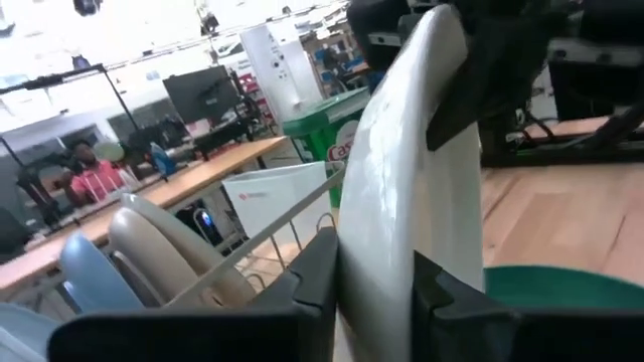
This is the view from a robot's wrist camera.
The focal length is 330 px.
Input: At which pixel can you see a cream plate, and how far away, in inches?
Output: (166, 255), 11.8 inches
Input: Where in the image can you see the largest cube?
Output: I can't find the largest cube in this picture.
Input: Is the teal-green dish at pixel (564, 292) in excess of 4.4 inches from the lens?
Output: Yes.
